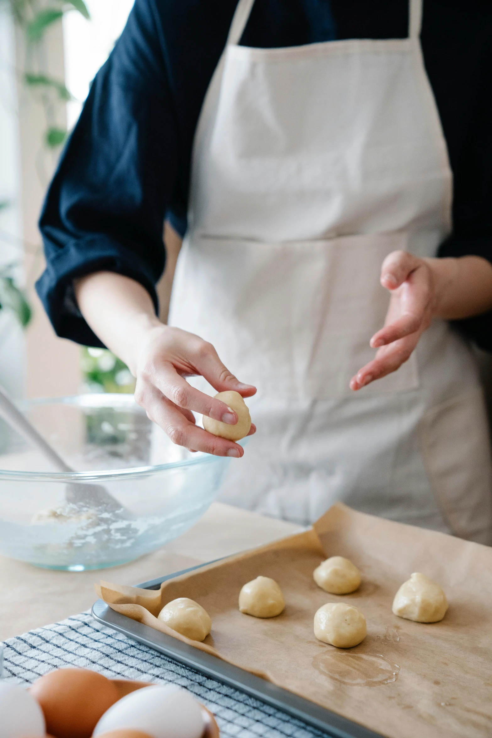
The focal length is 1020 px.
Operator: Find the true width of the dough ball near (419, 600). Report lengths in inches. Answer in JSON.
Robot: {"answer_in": 1.5}
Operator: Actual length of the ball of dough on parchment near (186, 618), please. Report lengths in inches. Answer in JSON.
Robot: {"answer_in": 1.4}
